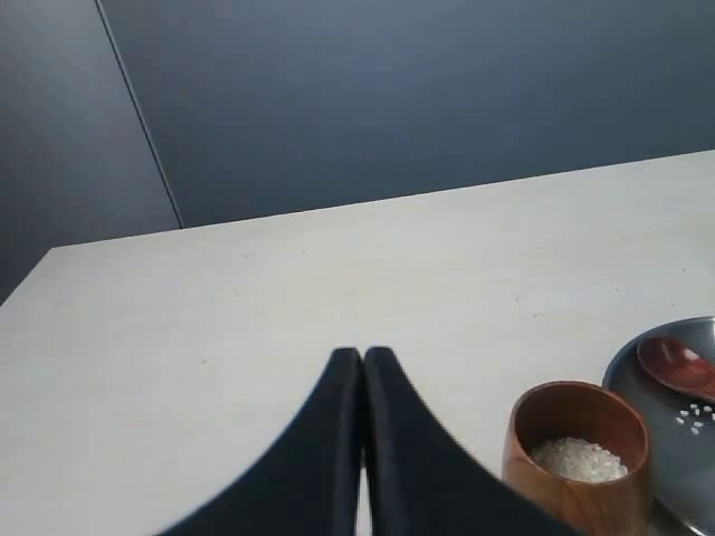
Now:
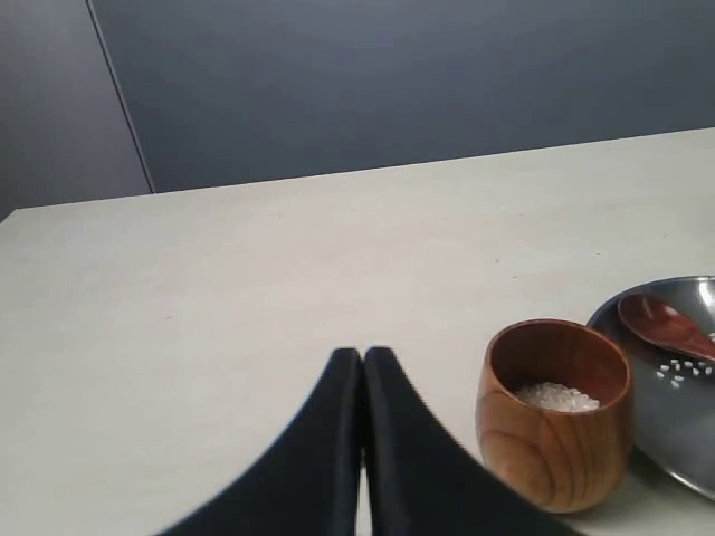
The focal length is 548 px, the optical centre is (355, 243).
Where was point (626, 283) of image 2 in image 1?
[645, 321]
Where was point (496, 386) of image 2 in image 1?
[520, 454]
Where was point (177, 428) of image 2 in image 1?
[217, 478]
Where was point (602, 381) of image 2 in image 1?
[622, 438]
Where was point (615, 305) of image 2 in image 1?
[633, 348]
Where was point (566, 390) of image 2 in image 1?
[588, 445]
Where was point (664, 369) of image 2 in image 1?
[683, 414]
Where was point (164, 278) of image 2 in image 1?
[197, 320]
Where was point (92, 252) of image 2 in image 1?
[126, 293]
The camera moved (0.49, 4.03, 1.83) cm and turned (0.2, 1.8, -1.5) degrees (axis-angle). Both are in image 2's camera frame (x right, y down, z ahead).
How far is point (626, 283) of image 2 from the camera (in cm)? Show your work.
Same point in image 1: (645, 321)
Lens distortion: small
Corrected for the turn = (645, 321) rotated by (-0.2, -1.8, 1.5) degrees = (621, 329)
Disparity in y = 329 - 283 = 46 px
Pixels from centre = 329 - 243 = 86 px
Depth = (focal length * move down - pixels from centre * move ahead) / disparity = (548 * 4.03 - 86 * 1.83) / 46 = (2208.44 - 157.38) / 46 = 2051.06 / 46 = 44.6 cm
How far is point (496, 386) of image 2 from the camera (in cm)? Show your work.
Same point in image 1: (520, 454)
Lens distortion: small
Corrected for the turn = (520, 454) rotated by (-0.2, -1.8, 1.5) degrees = (496, 458)
Disparity in y = 458 - 386 = 72 px
Pixels from centre = 458 - 243 = 215 px
Depth = (focal length * move down - pixels from centre * move ahead) / disparity = (548 * 4.03 - 215 * 1.83) / 72 = (2208.44 - 393.45) / 72 = 1814.99 / 72 = 25.2 cm
